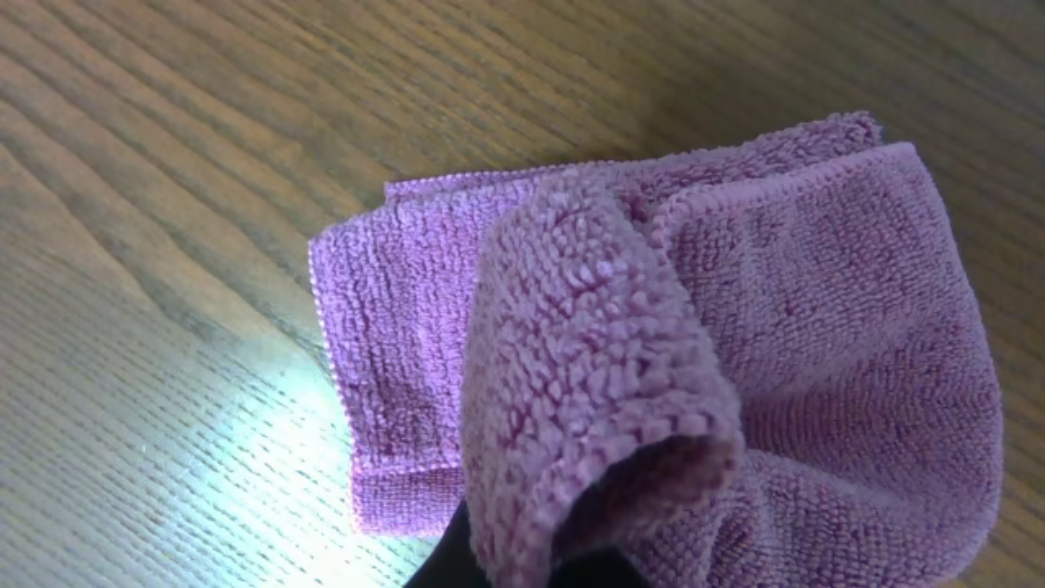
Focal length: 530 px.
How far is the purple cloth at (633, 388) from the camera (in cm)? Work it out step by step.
Actual size: about 16.6 cm
Edges: (353, 432), (984, 334)
Apparent size = sqrt((984 - 353)^2 + (432 - 334)^2) = 639 px
Distance from the camera = focal length * actual size / apparent size = 530 * 16.6 / 639 = 13.8 cm
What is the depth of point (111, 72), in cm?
17.2
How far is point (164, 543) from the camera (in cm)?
16.9
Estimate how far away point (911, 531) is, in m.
0.119
